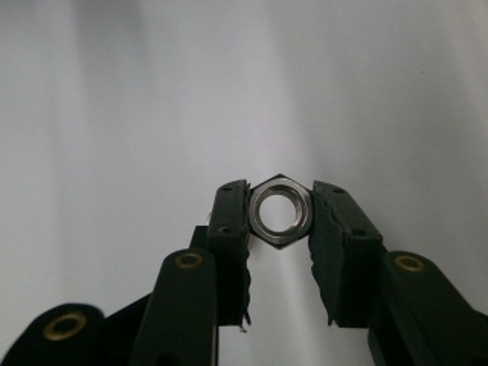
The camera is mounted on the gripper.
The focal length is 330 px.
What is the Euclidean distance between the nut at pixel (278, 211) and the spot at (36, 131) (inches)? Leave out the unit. 5.6
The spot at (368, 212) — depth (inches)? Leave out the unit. 6.1
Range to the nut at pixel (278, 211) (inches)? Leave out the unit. 6.2
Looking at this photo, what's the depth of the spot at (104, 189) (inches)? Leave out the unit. 6.8
